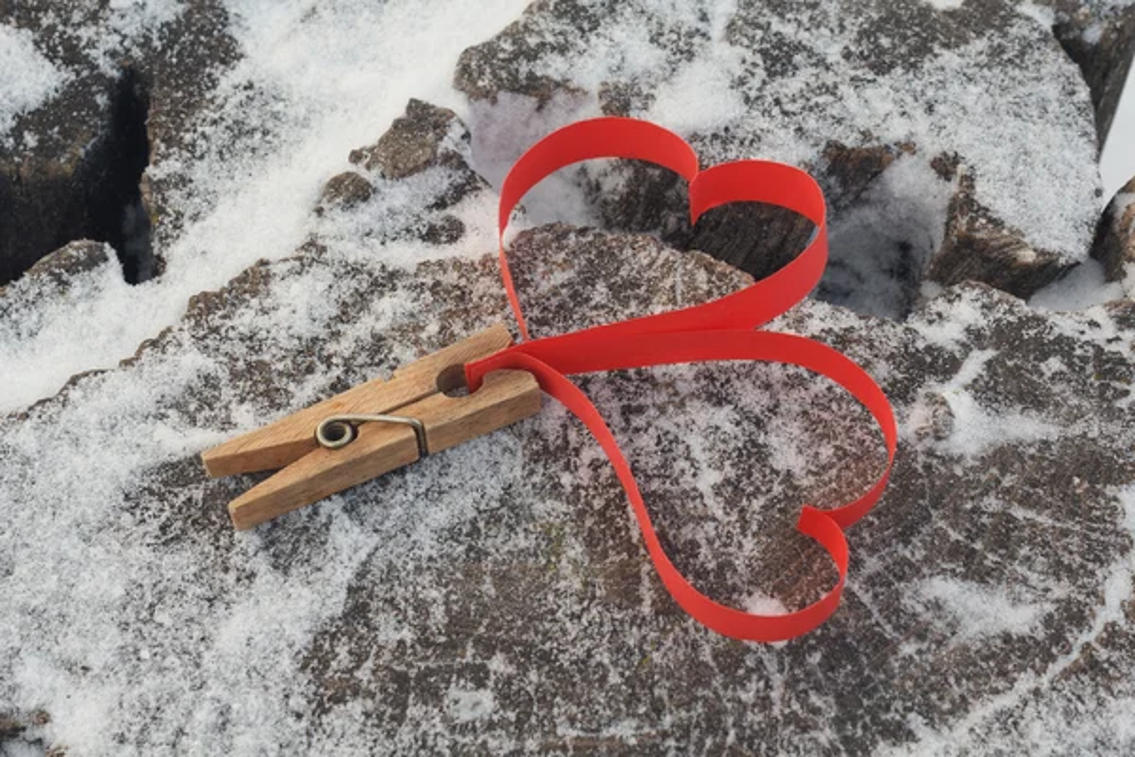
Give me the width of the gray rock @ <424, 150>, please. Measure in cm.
3.1 cm
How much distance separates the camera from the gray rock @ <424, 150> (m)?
0.378 m
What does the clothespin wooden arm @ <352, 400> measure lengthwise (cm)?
6.8 cm
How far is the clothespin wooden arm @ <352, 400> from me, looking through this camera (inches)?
13.2 in
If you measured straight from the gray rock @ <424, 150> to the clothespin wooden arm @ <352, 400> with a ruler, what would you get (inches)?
2.9 in
